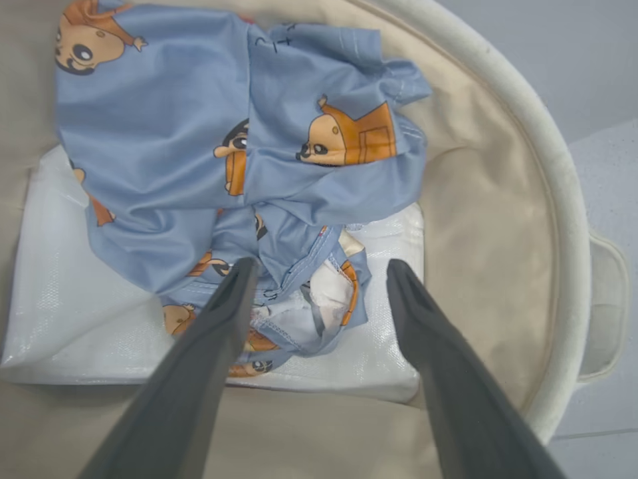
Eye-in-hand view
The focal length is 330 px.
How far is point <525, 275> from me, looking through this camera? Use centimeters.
approximately 14.8 centimeters
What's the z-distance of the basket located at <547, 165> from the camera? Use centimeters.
approximately 13.0 centimeters
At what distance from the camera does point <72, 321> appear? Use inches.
approximately 7.0 inches
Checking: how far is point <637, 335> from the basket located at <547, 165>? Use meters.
approximately 0.516 meters
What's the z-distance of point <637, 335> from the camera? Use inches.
approximately 17.4 inches
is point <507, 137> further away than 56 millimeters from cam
yep
